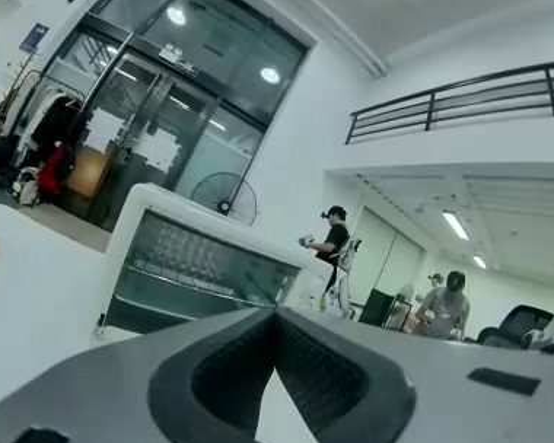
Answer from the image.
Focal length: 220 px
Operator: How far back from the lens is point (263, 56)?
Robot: 322 centimetres.
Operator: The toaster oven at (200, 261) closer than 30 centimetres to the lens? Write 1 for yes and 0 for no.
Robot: 0
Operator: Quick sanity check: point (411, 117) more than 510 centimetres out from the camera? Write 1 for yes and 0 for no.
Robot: 0
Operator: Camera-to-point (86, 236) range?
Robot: 212 centimetres.
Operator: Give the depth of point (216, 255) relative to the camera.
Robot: 59 centimetres.
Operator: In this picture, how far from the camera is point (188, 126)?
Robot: 283 centimetres.
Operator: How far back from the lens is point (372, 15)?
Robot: 269 centimetres.
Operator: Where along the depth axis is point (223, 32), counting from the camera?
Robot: 285 centimetres.
